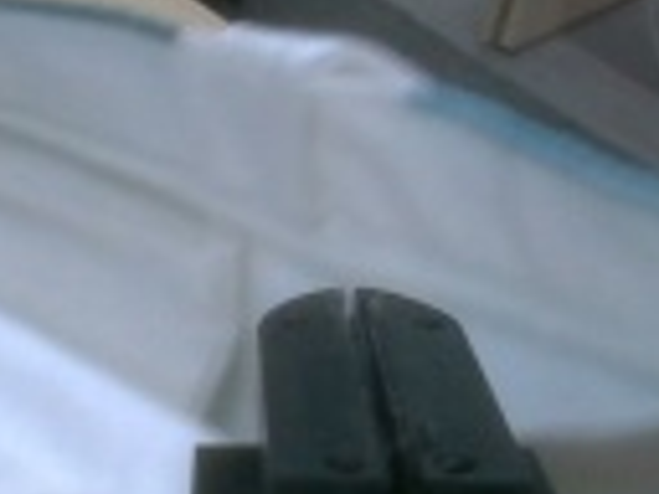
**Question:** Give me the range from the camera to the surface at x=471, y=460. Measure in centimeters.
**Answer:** 7.8 centimeters

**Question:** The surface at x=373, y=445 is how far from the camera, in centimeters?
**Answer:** 8.2 centimeters

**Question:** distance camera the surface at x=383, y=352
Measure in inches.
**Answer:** 3.8 inches

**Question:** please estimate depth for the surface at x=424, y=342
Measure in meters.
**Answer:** 0.097 meters

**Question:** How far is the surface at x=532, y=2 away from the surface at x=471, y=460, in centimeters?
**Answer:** 215.2 centimeters

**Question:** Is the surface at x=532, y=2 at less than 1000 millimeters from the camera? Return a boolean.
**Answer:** false

